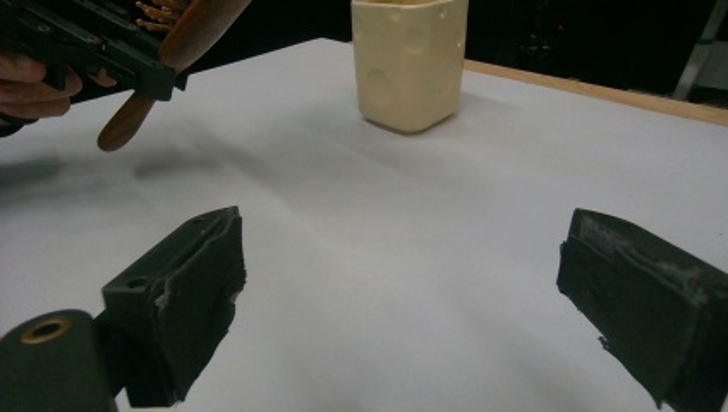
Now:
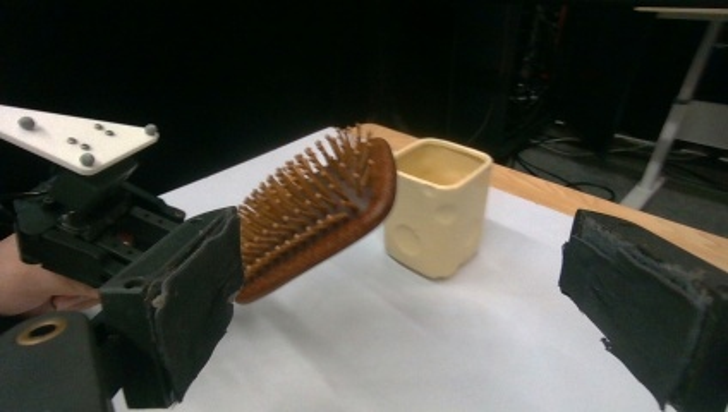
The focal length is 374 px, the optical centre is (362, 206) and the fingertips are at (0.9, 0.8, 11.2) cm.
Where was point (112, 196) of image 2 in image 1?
out of view
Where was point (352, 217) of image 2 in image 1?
out of view
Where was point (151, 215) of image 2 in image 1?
[87, 2]
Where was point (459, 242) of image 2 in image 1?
[433, 86]
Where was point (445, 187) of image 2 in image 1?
[413, 7]
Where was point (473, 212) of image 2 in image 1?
[447, 47]
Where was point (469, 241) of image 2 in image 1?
[446, 91]
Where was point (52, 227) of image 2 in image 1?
out of view
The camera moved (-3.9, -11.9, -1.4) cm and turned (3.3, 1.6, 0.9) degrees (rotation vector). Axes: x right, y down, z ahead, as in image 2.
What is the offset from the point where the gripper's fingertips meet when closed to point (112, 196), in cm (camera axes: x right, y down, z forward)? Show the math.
Match in image 1: out of view, so can't triangulate
Depth ≈ 24.1 cm
Right of the camera ≈ -16.3 cm
Down from the camera ≈ -0.7 cm
From the fingertips = (right, down, depth) - fingertips = (-16.3, -0.7, 24.1) - (0.9, 0.8, 11.2) = (-17.2, -1.5, 12.9) cm
Would closing now pinch that exact spot? no
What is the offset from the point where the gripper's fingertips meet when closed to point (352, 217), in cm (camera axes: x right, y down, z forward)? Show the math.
Match in image 1: out of view, so can't triangulate
Depth ≈ 18.8 cm
Right of the camera = (x - centre x) × depth / focal length = (352 - 362) × 18.8 / 374 = -0.5 cm
Down from the camera = (y - centre y) × depth / focal length = (217 - 206) × 18.8 / 374 = 0.6 cm
From the fingertips = (right, down, depth) - fingertips = (-0.5, 0.6, 18.8) - (0.9, 0.8, 11.2) = (-1.4, -0.2, 7.6) cm
Would closing now pinch that exact spot? no
